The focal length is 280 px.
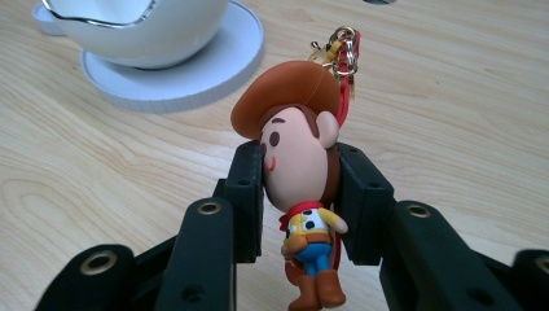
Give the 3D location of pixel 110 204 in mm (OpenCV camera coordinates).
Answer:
(-108, 32, 185)

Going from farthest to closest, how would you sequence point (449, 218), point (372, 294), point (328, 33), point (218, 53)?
point (328, 33)
point (218, 53)
point (449, 218)
point (372, 294)

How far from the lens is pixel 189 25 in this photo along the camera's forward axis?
0.647 feet

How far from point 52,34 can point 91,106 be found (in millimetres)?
130

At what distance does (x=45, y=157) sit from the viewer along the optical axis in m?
0.21

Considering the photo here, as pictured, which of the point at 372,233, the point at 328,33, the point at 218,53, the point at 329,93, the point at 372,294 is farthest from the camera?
the point at 328,33

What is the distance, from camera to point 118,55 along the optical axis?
7.90 inches

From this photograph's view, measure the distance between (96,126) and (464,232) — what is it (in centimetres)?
27.3

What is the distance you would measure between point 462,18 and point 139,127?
13.59 inches

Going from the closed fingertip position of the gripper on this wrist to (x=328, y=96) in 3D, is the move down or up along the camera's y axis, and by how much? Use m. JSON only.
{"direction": "up", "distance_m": 0.028}

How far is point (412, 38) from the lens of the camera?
0.930ft

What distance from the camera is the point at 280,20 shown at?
30.4 cm

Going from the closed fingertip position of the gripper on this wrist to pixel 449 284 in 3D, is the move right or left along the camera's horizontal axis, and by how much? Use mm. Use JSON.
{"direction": "right", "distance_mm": 21}

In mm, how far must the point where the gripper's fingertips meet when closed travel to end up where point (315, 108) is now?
26

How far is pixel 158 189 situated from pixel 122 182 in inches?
1.09

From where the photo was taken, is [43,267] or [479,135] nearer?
[43,267]

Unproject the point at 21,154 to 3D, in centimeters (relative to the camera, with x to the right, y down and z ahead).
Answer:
(-18.9, 0.0, 20.9)

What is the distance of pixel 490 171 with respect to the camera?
0.20 metres

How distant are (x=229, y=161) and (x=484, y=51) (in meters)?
0.27

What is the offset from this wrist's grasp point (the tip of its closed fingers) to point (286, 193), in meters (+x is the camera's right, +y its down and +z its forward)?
(-0.005, 0.005, -0.024)

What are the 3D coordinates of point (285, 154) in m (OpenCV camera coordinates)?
(0.004, 0.000, 0.092)

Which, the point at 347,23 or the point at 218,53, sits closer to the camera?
the point at 218,53

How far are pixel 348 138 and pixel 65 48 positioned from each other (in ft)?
0.96

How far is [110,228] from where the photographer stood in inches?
6.91

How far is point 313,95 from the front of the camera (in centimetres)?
10.2

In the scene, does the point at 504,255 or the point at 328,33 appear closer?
the point at 504,255

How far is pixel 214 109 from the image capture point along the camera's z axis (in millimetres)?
232
